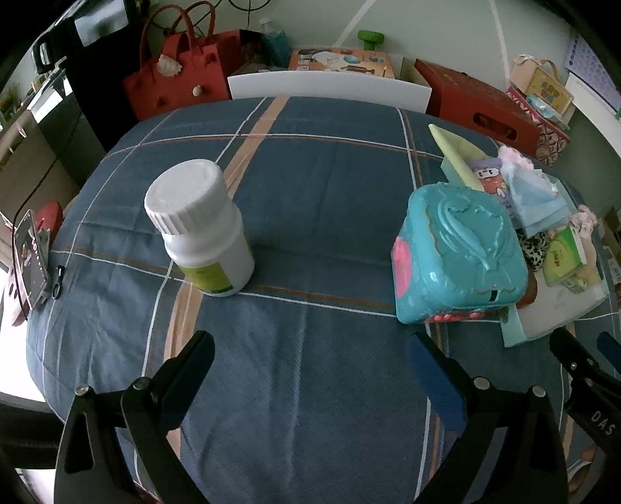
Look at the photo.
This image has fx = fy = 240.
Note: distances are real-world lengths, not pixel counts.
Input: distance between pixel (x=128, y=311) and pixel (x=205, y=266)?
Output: about 122 millimetres
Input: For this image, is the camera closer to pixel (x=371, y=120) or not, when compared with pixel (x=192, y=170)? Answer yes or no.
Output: no
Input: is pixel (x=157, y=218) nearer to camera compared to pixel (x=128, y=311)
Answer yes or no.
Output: yes
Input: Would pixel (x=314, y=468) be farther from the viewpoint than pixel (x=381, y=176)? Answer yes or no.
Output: no
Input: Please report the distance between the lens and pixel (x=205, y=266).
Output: about 141 millimetres
